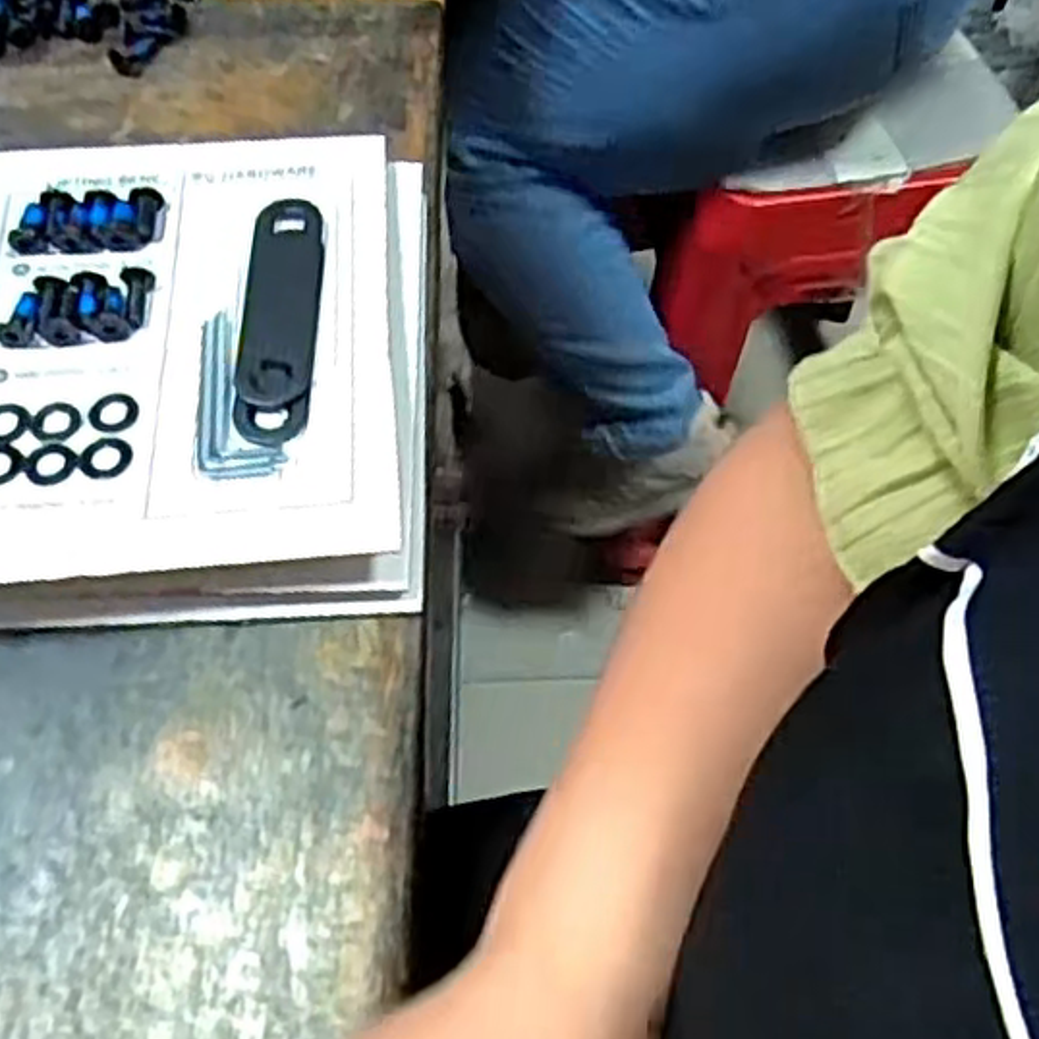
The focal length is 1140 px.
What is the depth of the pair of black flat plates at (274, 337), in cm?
48.4
